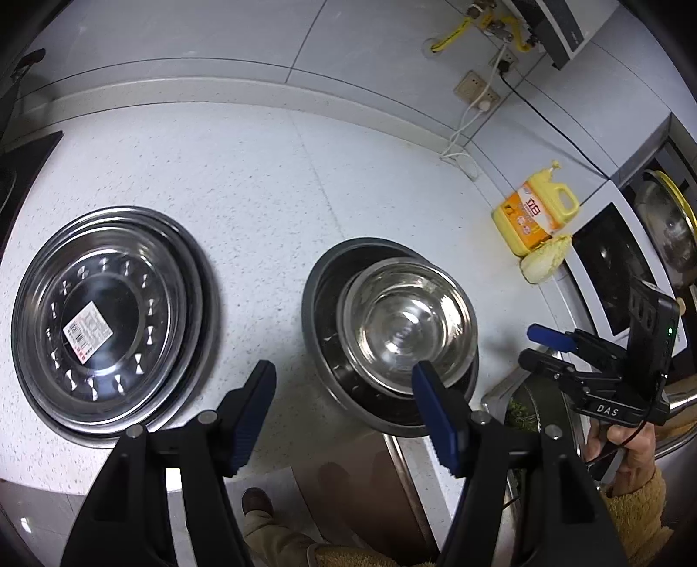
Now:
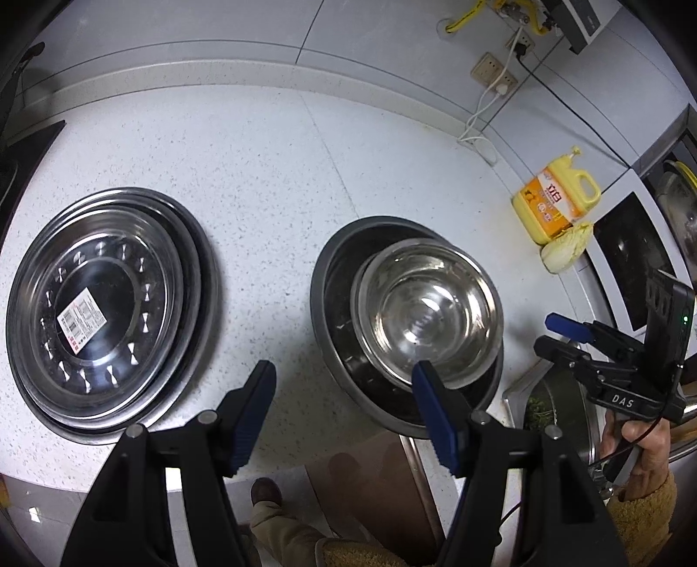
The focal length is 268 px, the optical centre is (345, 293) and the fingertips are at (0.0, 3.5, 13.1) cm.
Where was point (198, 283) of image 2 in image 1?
[199, 300]
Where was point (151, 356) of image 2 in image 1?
[156, 367]
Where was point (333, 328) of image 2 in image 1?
[322, 340]
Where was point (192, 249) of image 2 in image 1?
[192, 268]
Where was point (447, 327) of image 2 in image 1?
[426, 337]
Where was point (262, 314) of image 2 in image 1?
[257, 327]
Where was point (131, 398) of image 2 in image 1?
[138, 405]
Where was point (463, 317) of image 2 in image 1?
[440, 328]
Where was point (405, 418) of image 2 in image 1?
[394, 421]
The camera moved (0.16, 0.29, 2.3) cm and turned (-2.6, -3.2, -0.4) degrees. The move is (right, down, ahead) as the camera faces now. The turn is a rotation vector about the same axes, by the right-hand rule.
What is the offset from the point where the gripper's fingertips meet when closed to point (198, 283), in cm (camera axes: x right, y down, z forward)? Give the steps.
Match in image 1: (199, 300)
Lens distortion: noticeable, but triangulation still works here
With the camera's turn undone = (199, 300) rotated by (2.6, 3.2, 0.4) degrees = (218, 287)
Parallax in x = 218 − 198 = 20 px
Pixels from centre = 218 − 345 = -127 px
Depth = (focal length × move right − pixels from centre × move ahead) / parallax = (268 × 0.16 − (-127) × 2.3) / 20 = (42.88 − (-292.1)) / 20 = 334.98 / 20 = 16.7 cm
Right of the camera ≈ -10.2 cm
Down from the camera ≈ -0.7 cm
Offset = (right, down, depth) − fingertips = (-10.2, -0.7, 16.7) − (0.0, 3.5, 13.1) = (-10.2, -4.2, 3.6) cm
Is that point where the fingertips would close? no
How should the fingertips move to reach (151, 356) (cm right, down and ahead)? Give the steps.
Match in image 1: (156, 367)
Lens distortion: noticeable, but triangulation still works here
With the camera's turn undone = (156, 367) rotated by (2.6, 3.2, 0.4) degrees = (179, 350)
Parallax in x = 179 − 151 = 28 px
Pixels from centre = 179 − 345 = -166 px
Depth = (focal length × move right − pixels from centre × move ahead) / parallax = (268 × 0.16 − (-166) × 2.3) / 28 = (42.88 − (-381.8)) / 28 = 424.68 / 28 = 15.2 cm
Right of the camera ≈ -14.0 cm
Down from the camera ≈ 4.6 cm
Offset = (right, down, depth) − fingertips = (-14.0, 4.6, 15.2) − (0.0, 3.5, 13.1) = (-14.0, 1.1, 2.1) cm
Is that point where the fingertips would close? no
